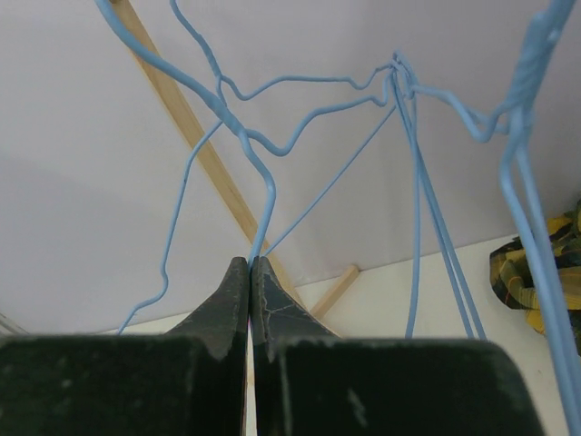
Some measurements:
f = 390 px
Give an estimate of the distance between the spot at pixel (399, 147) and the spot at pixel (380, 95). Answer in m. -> 0.087 m
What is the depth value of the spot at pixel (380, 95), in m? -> 0.523 m
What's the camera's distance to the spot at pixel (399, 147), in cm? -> 57.5 cm
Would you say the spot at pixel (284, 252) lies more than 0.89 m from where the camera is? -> no
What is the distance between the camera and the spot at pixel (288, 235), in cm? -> 68.3 cm
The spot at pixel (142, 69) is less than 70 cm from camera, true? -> yes
